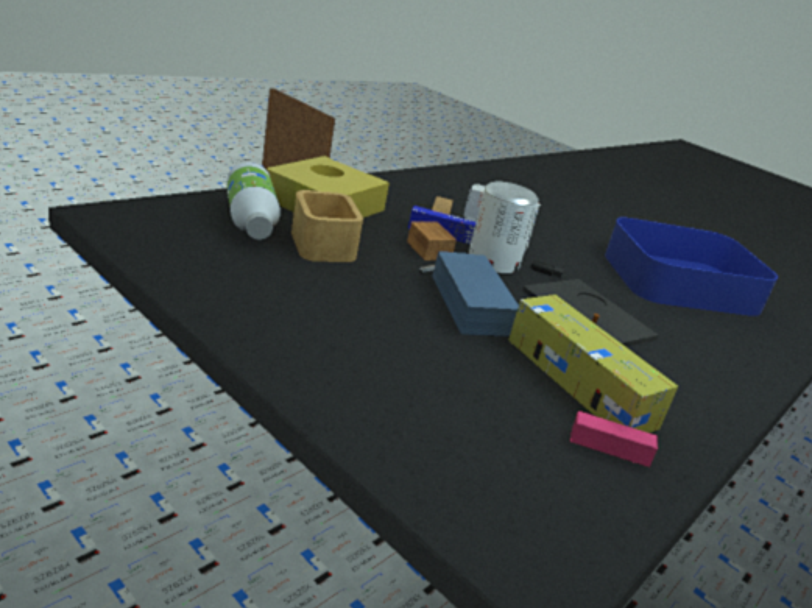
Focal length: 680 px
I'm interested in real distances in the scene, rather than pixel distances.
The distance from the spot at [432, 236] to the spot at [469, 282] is 14.1 cm.
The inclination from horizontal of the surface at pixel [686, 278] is 90°.
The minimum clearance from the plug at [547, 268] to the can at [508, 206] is 1.7 cm.
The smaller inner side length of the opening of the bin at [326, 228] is 5.7 cm.
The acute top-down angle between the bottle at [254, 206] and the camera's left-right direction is 74°.
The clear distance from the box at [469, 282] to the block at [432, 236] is 4.7 cm.
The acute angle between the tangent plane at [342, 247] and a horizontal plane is 90°.
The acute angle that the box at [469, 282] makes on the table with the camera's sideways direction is 78°.
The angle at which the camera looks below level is 28°.
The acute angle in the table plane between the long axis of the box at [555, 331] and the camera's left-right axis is 59°.
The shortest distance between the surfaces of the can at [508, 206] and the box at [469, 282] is 3.1 cm.
